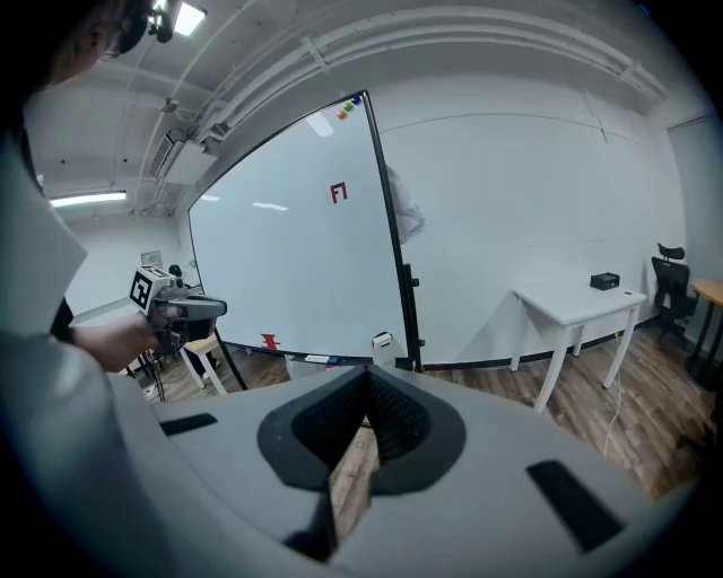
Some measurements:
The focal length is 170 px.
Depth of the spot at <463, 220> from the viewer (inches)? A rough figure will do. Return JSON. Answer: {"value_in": 44}
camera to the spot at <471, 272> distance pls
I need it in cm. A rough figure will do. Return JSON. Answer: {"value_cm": 120}
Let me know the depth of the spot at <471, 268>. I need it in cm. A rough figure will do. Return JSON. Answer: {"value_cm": 119}
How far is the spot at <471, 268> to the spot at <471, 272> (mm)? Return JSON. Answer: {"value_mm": 36}
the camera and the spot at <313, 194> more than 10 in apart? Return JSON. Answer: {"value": true}
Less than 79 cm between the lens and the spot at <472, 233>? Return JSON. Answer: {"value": false}
